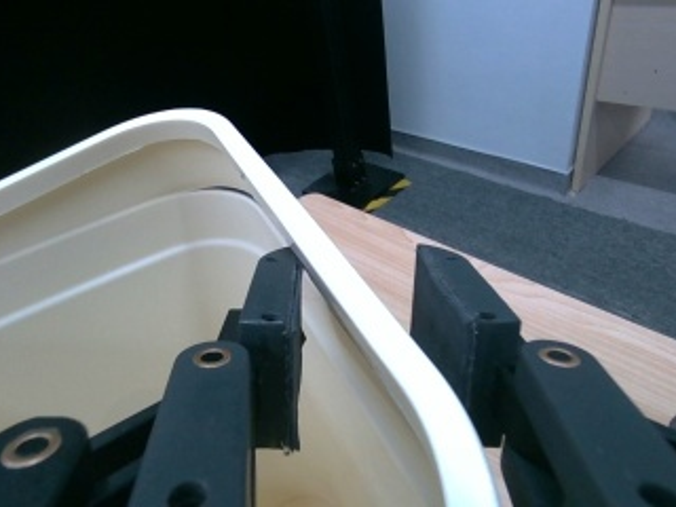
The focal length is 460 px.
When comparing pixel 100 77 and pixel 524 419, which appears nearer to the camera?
pixel 524 419

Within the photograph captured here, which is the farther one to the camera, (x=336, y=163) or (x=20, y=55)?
(x=336, y=163)

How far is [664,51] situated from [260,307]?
1455 mm

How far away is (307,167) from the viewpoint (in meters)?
1.897

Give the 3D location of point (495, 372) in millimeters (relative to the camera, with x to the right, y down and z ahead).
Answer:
(26, 20, 77)

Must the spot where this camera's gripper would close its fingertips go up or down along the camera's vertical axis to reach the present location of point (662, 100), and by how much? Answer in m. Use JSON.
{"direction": "up", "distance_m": 0.408}

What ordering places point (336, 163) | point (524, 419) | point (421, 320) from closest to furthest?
point (524, 419), point (421, 320), point (336, 163)

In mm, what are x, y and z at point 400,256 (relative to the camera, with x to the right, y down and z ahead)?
(77, 4, 576)

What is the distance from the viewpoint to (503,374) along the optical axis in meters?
0.075

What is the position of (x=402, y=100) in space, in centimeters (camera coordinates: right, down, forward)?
(25.6, -61.4, 184.7)

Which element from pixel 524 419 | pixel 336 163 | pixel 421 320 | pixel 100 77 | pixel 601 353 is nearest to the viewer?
pixel 524 419

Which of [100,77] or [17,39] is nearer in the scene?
[17,39]

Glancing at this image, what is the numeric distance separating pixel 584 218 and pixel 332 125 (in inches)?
34.31

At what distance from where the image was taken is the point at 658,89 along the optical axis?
1223 millimetres

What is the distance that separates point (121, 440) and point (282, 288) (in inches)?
1.42

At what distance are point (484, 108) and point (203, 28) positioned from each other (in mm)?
951

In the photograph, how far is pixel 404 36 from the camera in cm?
166.6

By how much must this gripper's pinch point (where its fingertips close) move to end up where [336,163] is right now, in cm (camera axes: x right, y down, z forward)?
(-1.0, -34.5, 161.9)

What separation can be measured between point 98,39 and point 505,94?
1217mm

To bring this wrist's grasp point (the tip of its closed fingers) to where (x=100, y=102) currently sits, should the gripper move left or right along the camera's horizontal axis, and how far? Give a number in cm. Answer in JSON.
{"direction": "left", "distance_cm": 66.0}

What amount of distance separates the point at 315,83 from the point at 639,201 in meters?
1.133

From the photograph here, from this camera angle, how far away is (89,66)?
1.171 meters

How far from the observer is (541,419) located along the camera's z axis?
62mm

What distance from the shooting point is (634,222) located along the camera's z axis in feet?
4.520

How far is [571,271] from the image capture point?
1.289m

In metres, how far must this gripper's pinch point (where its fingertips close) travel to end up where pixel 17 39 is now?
1.301

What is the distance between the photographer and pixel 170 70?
132.9cm
